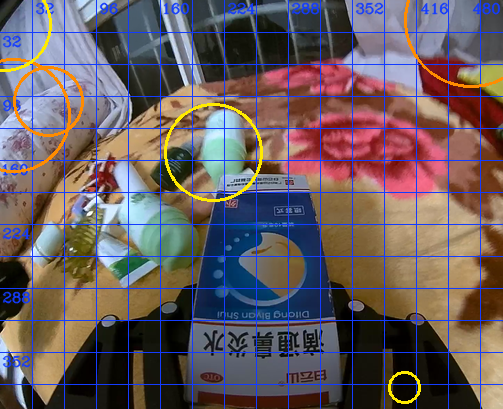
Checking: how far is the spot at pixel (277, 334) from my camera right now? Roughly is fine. 61 millimeters
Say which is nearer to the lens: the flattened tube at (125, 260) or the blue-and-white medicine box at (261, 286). The blue-and-white medicine box
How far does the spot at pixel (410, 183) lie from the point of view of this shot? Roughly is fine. 164 millimeters
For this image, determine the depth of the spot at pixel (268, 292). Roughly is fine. 73 millimeters
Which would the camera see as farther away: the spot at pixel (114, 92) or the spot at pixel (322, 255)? The spot at pixel (114, 92)
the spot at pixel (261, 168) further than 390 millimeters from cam No
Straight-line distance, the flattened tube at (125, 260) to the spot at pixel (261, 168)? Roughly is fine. 162 millimeters
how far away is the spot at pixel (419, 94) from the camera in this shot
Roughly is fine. 280 millimeters
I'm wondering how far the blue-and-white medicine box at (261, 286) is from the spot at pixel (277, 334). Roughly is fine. 20 millimeters
